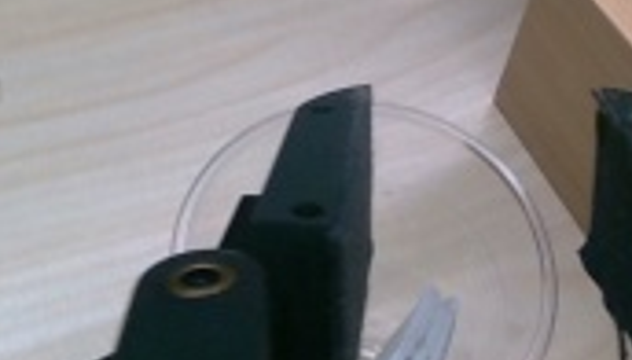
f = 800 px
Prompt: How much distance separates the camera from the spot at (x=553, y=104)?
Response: 25.3 centimeters

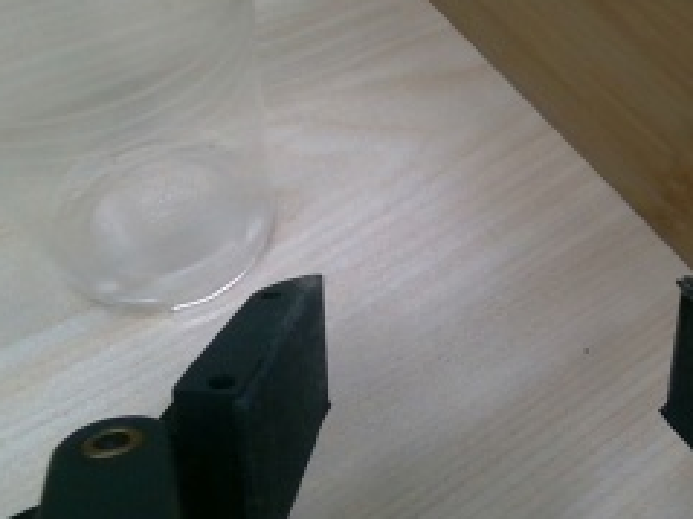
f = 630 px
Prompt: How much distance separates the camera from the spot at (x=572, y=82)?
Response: 15.2 centimeters

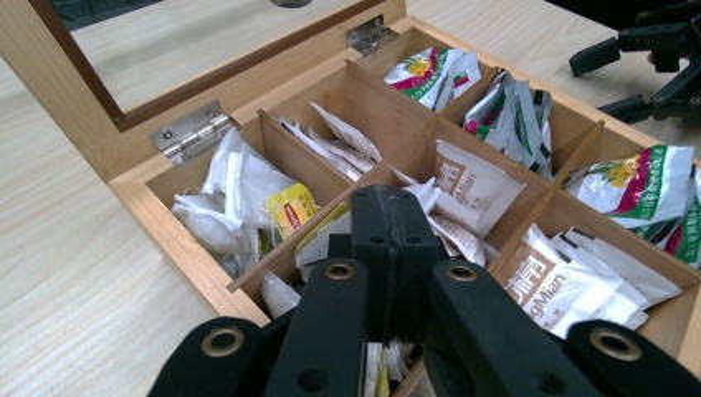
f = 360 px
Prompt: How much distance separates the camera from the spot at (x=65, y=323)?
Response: 19.6 centimeters

